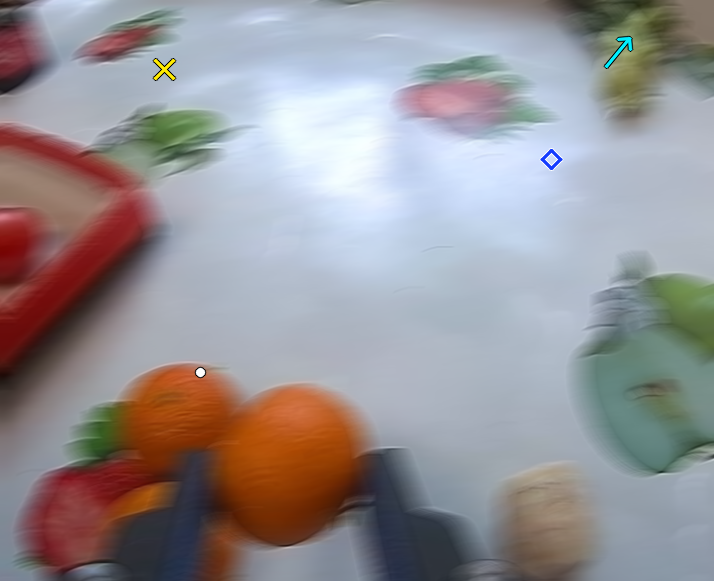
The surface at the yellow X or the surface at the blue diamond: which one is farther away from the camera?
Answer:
the surface at the yellow X
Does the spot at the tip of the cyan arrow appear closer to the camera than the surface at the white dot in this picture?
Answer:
no
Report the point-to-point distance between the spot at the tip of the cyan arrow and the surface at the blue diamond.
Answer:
about 4.4 inches
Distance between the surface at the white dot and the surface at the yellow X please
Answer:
about 10.4 inches
